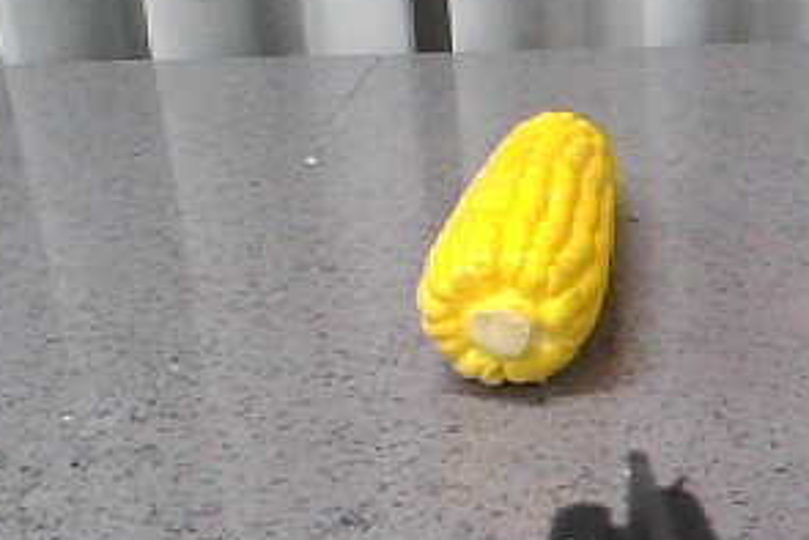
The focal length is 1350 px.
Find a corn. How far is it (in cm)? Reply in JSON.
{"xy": [527, 248], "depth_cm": 36.8}
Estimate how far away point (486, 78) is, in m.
0.716
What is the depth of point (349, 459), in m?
0.349
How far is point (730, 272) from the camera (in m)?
0.457
